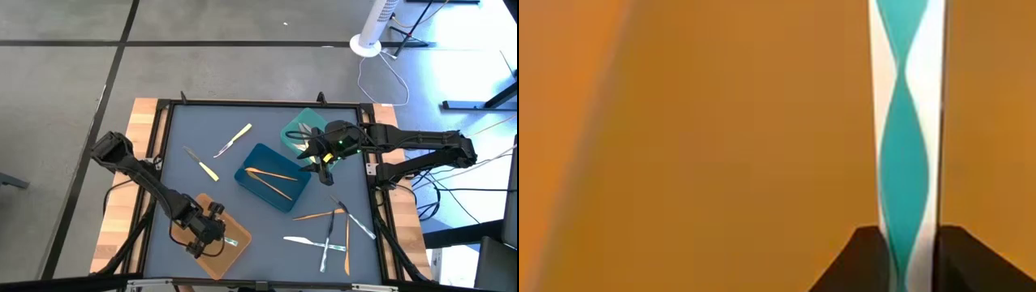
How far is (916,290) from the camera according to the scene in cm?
9.2

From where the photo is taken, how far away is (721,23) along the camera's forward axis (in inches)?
5.54

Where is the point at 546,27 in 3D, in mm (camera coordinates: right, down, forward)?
(-52, -27, 145)

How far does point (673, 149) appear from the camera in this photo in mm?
139

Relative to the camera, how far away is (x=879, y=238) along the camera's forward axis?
9.8 centimetres

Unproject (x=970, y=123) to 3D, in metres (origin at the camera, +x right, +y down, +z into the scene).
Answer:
(0.045, -0.005, 0.136)

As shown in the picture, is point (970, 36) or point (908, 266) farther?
point (970, 36)

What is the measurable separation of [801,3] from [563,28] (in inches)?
2.14

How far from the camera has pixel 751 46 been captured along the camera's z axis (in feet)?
0.46

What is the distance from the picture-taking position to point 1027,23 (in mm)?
137

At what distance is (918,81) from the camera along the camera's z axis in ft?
0.27

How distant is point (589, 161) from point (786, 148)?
0.04 meters

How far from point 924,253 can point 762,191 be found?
0.05 meters

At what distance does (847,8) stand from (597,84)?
0.06 meters

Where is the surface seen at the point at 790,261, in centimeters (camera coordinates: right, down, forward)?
(0.3, 2.5, 13.6)

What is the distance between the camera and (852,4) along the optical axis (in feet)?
0.46

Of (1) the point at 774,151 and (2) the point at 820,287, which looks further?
(1) the point at 774,151

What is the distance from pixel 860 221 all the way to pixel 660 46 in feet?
0.20

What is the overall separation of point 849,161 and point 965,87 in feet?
0.10

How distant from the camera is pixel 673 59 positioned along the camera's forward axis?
141mm
